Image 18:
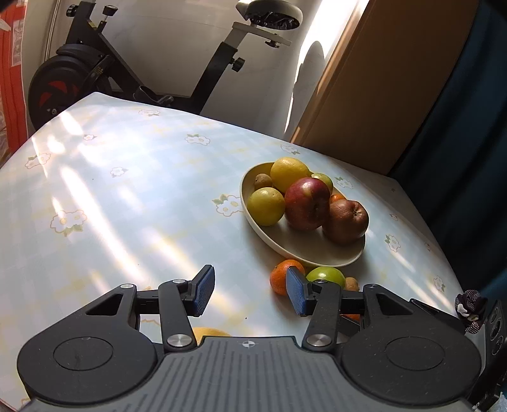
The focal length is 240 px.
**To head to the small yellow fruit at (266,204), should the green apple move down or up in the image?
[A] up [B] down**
A

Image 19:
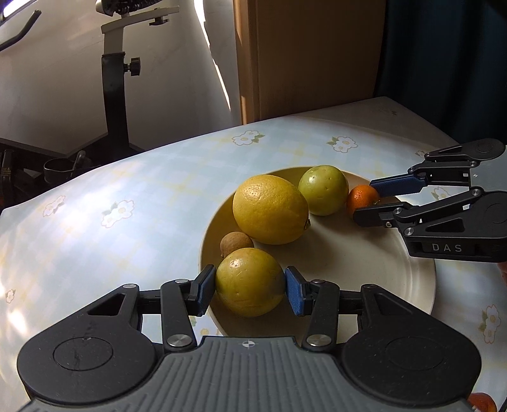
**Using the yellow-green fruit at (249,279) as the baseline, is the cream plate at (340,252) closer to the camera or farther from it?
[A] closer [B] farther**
B

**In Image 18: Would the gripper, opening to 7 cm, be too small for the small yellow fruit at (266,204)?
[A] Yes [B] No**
B

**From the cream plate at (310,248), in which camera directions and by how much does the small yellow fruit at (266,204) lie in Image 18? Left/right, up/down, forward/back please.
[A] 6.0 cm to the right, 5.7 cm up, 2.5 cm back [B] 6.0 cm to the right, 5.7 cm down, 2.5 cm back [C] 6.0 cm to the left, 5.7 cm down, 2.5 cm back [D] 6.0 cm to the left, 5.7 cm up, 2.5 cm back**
D

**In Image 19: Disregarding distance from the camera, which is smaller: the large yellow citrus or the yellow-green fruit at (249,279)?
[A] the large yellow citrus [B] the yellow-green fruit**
B

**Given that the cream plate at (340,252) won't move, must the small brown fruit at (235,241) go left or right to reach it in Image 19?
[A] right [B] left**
A

